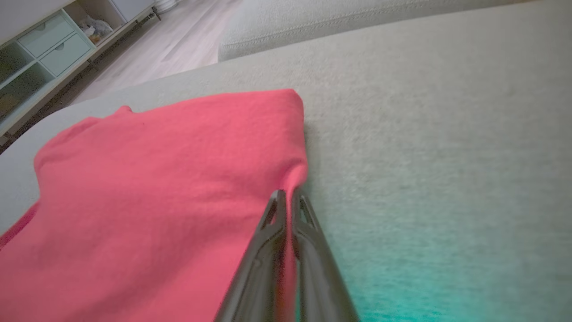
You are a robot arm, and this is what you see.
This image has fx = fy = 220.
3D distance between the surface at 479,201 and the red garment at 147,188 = 15.5 centimeters.
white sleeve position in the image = No white sleeve in this image.
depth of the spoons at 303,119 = Not in frame.
